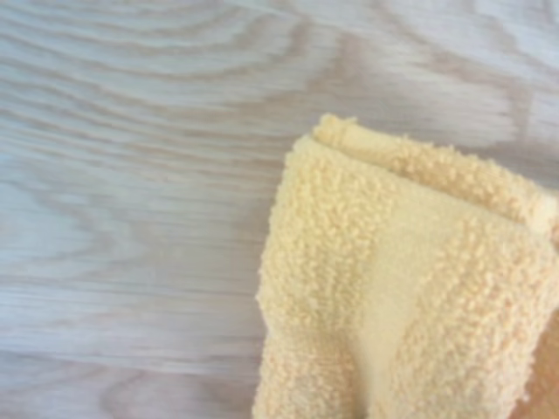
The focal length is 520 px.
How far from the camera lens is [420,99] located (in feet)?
0.519

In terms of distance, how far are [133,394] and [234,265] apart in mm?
46

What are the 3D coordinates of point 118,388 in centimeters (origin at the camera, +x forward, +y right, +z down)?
(14.8, -4.7, 4.9)

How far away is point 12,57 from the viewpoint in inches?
5.51

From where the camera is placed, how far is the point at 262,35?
150 mm

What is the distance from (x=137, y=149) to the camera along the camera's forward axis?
5.75 inches

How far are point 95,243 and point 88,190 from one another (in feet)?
0.049

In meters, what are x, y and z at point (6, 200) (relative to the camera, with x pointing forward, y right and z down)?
(0.141, -0.075, -0.003)

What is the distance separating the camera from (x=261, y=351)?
6.08 inches

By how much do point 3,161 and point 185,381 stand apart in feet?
0.257

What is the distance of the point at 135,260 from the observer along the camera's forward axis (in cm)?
14.7

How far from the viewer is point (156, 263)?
148 millimetres

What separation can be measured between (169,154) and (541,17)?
0.397 feet

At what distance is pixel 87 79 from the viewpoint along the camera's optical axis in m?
0.143

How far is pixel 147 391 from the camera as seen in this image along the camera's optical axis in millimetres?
150

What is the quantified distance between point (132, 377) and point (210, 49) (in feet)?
0.312

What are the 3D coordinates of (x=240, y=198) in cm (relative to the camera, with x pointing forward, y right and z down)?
(15.1, -1.3, -0.4)

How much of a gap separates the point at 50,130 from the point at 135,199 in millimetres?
29
